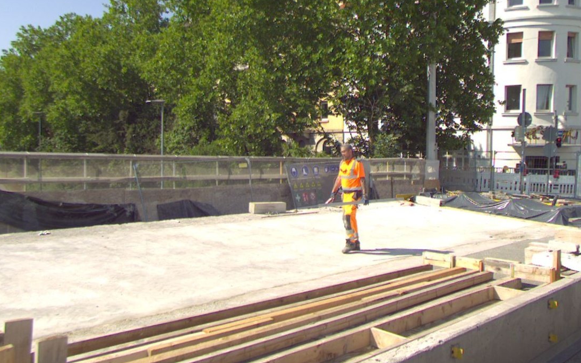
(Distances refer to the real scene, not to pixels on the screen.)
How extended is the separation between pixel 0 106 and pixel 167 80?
43.7 m

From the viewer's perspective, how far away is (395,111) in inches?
992

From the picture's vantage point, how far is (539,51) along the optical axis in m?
35.1

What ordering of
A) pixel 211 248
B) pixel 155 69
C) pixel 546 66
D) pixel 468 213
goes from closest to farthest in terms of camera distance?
pixel 211 248
pixel 468 213
pixel 155 69
pixel 546 66

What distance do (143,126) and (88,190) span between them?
29.2 meters

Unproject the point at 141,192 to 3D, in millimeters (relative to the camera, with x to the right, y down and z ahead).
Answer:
(-3462, 242, 12133)

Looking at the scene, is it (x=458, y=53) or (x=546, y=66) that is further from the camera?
(x=546, y=66)

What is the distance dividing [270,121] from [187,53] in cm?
1143

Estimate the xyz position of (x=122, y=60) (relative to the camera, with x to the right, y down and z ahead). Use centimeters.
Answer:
(-1305, -905, 4022)

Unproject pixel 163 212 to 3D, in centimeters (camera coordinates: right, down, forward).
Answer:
(-309, 73, 1268)

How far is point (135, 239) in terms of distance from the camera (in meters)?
9.23

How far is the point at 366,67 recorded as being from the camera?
20792 millimetres

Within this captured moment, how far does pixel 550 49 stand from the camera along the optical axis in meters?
39.0

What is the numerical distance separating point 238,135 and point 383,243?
55.7 ft

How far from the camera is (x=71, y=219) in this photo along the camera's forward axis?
434 inches

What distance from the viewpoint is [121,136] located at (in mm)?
40863

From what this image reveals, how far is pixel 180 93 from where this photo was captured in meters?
30.9

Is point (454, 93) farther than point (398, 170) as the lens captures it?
Yes

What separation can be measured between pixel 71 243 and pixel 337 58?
51.1ft

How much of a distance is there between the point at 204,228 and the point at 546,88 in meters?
32.2

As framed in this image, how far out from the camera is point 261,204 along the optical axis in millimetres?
13209

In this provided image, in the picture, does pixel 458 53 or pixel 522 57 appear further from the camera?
pixel 522 57

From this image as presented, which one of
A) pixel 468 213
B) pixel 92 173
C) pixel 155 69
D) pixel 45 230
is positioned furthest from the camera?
pixel 155 69
